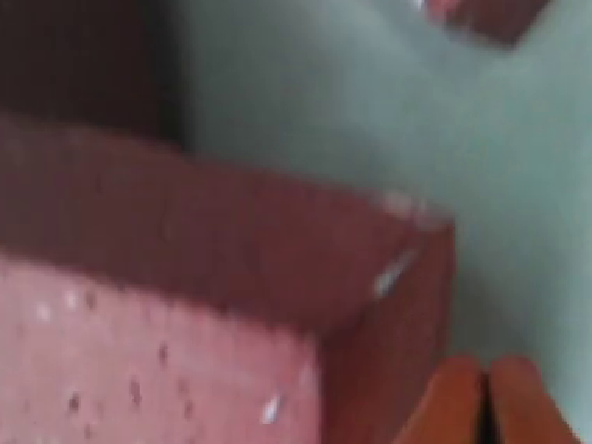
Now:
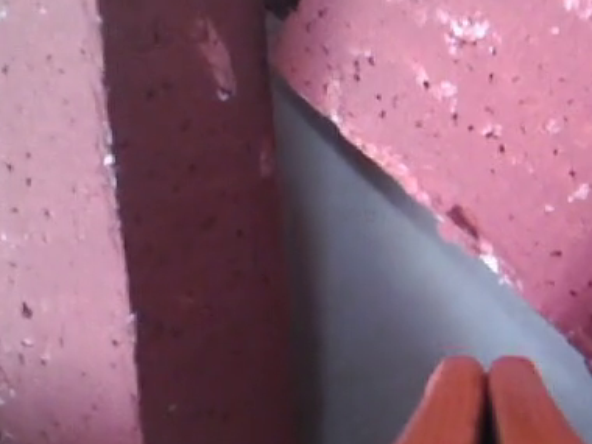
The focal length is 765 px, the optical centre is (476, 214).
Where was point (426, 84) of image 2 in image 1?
out of view
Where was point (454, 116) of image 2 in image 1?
out of view
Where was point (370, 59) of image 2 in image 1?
out of view
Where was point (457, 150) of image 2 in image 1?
out of view
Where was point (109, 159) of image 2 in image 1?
out of view
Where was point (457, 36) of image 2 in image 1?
out of view
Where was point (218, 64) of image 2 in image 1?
out of view
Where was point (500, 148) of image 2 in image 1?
out of view
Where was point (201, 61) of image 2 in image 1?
out of view
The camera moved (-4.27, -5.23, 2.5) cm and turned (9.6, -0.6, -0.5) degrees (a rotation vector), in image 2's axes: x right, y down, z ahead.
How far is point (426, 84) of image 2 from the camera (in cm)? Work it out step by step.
Same point in image 1: out of view, so can't triangulate
Estimated depth ≈ 15.6 cm
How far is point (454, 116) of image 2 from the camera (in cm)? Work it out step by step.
Same point in image 1: out of view, so can't triangulate
Estimated depth ≈ 15.2 cm
